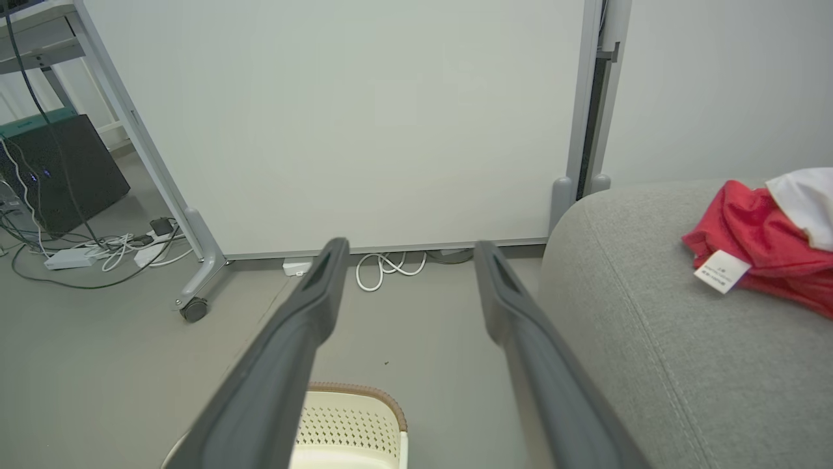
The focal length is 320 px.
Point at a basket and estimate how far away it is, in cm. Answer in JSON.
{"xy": [351, 437], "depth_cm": 49.3}
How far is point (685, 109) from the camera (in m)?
0.59
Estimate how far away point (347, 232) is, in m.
0.84
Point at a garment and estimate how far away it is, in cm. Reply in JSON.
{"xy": [744, 227], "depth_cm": 24.4}
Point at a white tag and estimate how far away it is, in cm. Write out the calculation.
Location: (724, 268)
Edge pixels: (708, 284), (735, 257)
Apparent size = sqrt((735 - 708)^2 + (284 - 257)^2) = 38 px
True size ≈ 3.0 cm
Depth = focal length * true size / apparent size = 320 * 3.0 / 38 = 25.3 cm
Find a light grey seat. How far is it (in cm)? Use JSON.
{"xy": [707, 363], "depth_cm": 21.4}
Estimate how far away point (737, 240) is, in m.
0.25
